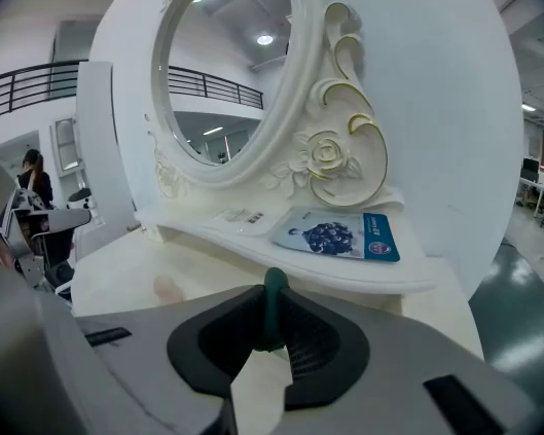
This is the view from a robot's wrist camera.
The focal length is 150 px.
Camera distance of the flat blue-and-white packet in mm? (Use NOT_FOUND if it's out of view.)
181
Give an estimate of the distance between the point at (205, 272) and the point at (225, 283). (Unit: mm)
62
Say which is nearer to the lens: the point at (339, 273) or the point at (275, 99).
point at (339, 273)
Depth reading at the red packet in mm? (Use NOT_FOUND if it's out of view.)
NOT_FOUND
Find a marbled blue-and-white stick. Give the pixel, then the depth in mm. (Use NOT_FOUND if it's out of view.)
NOT_FOUND
